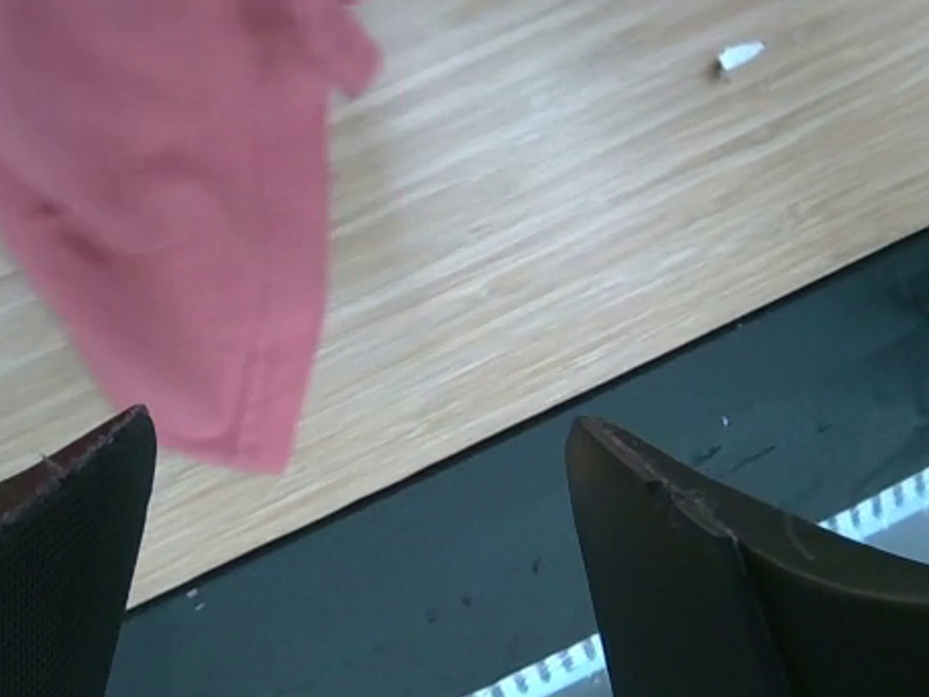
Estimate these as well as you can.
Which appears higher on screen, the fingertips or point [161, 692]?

In the image, the fingertips appear higher than point [161, 692].

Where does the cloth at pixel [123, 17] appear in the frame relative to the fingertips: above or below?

In the frame, the cloth at pixel [123, 17] is above the fingertips.

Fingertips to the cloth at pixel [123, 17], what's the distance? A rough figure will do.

Close to 16 cm.

